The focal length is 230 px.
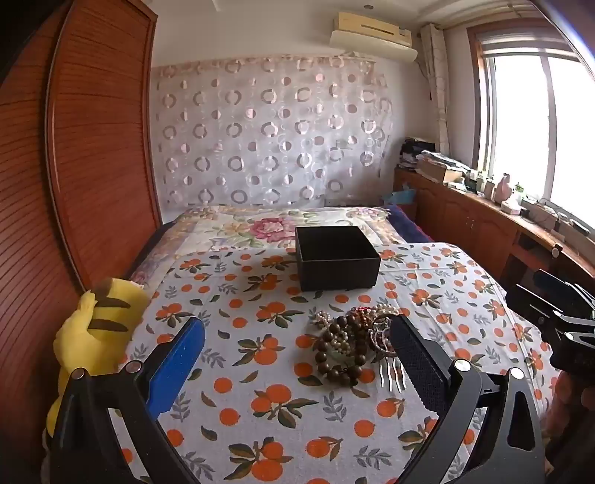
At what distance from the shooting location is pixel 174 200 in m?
2.023

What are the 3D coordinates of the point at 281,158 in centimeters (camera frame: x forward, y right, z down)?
(199.3, -14.3, -88.4)

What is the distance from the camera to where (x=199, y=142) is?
1.803 metres

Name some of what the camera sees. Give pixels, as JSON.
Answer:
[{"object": "stiff bead bracelet", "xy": [337, 354]}, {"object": "black box", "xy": [337, 257]}]

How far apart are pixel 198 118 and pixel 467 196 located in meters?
2.304

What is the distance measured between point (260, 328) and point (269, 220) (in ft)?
3.531

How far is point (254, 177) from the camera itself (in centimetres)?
204.6

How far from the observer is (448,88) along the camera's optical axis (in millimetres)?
1410

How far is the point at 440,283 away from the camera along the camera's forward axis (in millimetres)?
371

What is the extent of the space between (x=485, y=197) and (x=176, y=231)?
2.128 metres

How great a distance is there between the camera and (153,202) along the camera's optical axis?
111.2 centimetres

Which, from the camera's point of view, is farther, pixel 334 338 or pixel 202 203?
pixel 202 203

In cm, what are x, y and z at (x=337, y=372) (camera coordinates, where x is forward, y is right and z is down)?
(22.6, 4.5, 13.2)

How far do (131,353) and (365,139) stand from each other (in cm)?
230.4

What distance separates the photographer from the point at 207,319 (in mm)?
304

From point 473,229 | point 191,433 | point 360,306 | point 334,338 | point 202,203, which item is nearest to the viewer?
point 191,433

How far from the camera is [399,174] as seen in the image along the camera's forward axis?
2068 millimetres

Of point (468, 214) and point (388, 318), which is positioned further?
point (468, 214)
